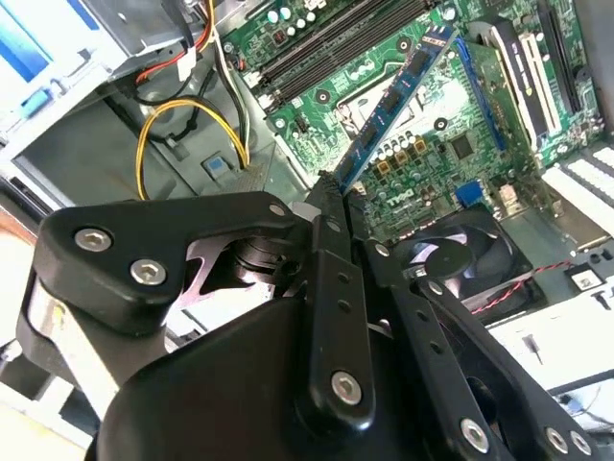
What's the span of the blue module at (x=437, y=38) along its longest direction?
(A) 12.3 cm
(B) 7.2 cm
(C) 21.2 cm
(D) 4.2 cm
(B) 7.2 cm
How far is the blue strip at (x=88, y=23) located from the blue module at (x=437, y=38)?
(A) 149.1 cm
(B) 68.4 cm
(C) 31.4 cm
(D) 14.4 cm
(D) 14.4 cm
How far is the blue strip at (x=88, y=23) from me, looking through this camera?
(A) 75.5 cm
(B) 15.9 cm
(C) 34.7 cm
(B) 15.9 cm
